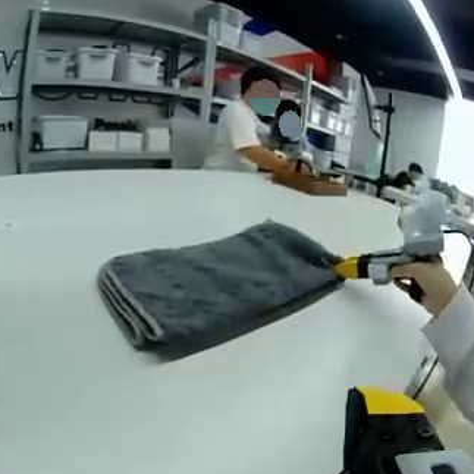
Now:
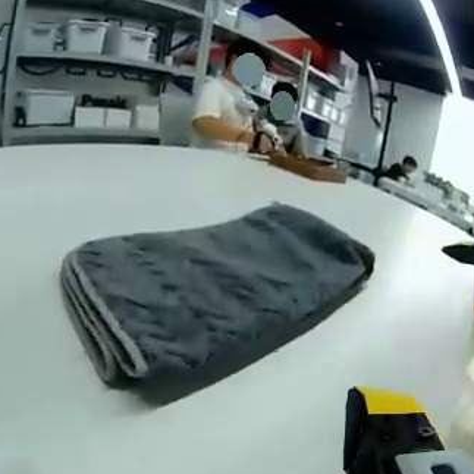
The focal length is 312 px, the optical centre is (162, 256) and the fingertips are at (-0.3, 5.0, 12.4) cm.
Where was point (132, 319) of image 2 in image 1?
[151, 306]
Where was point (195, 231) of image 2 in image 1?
[198, 246]
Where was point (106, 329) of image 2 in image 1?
[135, 313]
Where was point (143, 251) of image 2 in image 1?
[157, 262]
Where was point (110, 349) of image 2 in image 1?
[138, 325]
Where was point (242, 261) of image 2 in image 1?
[233, 267]
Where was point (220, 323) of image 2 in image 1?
[212, 308]
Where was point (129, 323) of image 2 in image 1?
[150, 308]
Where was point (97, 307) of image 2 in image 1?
[128, 299]
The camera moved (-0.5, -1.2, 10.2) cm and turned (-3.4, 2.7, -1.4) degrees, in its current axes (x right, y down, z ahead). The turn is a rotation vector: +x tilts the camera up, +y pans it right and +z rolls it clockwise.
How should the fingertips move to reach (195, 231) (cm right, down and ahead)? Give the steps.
In image 1: (198, 246)
Lens distortion: small
With the camera's turn undone = (198, 246) rotated by (3.4, -2.7, 1.4) degrees = (184, 228)
Shift in x = 184 - 195 = -11 px
Pixels from centre = 184 - 162 = 22 px
Depth = (focal length · move right - pixels from centre · move ahead) / shift = (312 · (-0.5) - 22 · 10.2) / (-11) = (-156 - 224.4) / (-11) = -380.4 / (-11) = 34.6 cm
Right of the camera = (x - centre x) · depth / focal length = (195 - 162) · 34.6 / 312 = 3.7 cm
Down from the camera = (y - centre y) · depth / focal length = (231 - 256) · 34.6 / 312 = -2.8 cm
Offset = (right, down, depth) - fingertips = (3.7, -2.8, 34.6) - (-0.3, 5.0, 12.4) = (4.0, -7.8, 22.2) cm
Between the fingers? no
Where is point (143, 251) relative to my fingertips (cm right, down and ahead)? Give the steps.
In image 1: (157, 262)
Lens distortion: small
With the camera's turn undone = (157, 262) rotated by (3.4, -2.7, 1.4) degrees = (142, 243)
Shift in y = 243 - 251 = -8 px, too small to triangulate
Depth by eye ≈ 28.0 cm
Right of the camera = (x - centre x) · depth / focal length = (143 - 162) · 28.0 / 312 = -1.7 cm
Down from the camera = (y - centre y) · depth / focal length = (251 - 256) · 28.0 / 312 = -0.4 cm
Offset = (right, down, depth) - fingertips = (-1.7, -0.4, 28.0) - (-0.3, 5.0, 12.4) = (-1.4, -5.4, 15.6) cm
Between the fingers? no
